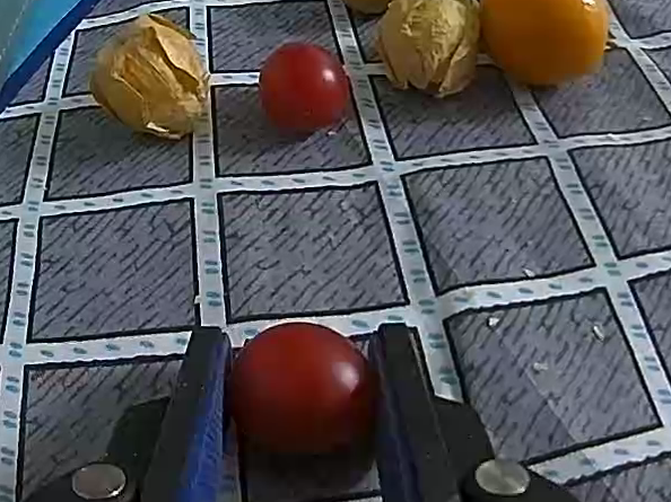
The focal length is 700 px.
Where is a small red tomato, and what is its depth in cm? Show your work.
Pixel: (304, 90)
Endpoints: (259, 87), (349, 87)
Apparent size = 349 - 259 = 90 px
True size: about 2.2 cm
Depth = focal length * true size / apparent size = 700 * 2.2 / 90 = 17.1 cm
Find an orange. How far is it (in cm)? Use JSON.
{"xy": [542, 8], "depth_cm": 16.4}
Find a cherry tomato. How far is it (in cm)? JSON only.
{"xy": [304, 390], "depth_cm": 10.5}
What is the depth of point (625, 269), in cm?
14.0
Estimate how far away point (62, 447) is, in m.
0.12
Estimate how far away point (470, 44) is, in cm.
16.9
